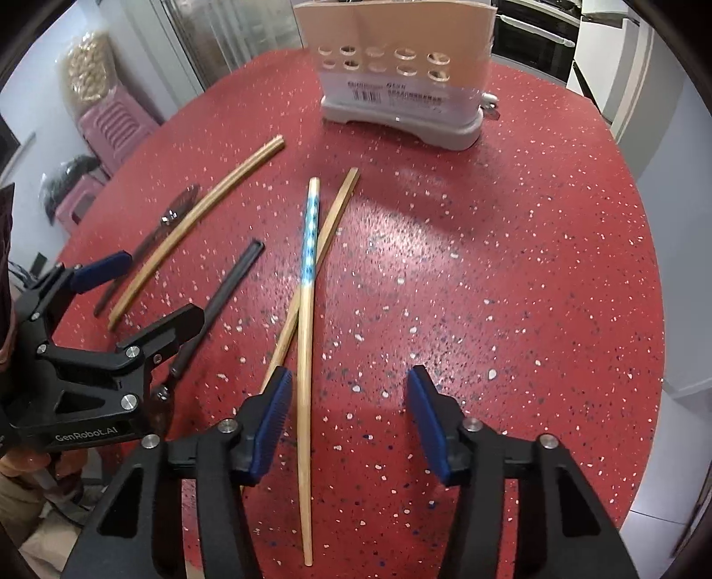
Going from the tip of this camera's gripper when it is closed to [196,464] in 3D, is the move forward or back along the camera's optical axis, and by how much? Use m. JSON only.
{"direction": "back", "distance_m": 0.072}

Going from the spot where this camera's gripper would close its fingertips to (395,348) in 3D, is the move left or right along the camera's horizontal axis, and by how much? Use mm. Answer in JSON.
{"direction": "right", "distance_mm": 23}

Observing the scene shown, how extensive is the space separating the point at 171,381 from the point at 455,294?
0.605 feet

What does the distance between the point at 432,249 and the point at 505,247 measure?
4.9cm

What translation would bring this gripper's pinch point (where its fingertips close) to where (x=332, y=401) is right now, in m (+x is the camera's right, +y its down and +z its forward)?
(-0.010, 0.013, 0.003)

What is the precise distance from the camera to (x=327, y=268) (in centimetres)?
16.2

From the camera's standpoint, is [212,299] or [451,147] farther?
[451,147]

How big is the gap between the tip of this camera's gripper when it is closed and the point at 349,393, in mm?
9

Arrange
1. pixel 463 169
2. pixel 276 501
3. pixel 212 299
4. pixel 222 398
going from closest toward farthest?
pixel 276 501, pixel 222 398, pixel 212 299, pixel 463 169

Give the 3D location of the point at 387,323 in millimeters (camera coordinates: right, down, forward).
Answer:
(20, 10, 144)

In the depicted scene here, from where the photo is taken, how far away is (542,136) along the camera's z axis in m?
0.19

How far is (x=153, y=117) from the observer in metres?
0.89

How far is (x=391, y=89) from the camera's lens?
16.6 cm

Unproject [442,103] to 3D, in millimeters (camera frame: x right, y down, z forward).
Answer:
(70, -151, 157)

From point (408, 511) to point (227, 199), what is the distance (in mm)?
254

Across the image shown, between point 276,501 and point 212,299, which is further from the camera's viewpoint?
point 212,299

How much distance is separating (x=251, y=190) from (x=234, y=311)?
0.357ft

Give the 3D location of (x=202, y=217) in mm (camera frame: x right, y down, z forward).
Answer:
(-125, -73, 201)

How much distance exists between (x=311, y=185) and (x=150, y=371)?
0.486 feet

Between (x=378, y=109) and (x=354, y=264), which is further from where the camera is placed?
(x=378, y=109)

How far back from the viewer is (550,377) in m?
0.12

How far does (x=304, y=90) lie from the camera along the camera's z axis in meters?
0.28

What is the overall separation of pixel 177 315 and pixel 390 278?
0.12 metres

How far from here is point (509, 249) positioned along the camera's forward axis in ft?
0.49

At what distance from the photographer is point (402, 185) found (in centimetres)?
18.1

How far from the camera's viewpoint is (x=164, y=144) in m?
0.30

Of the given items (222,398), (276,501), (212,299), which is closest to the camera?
(276,501)
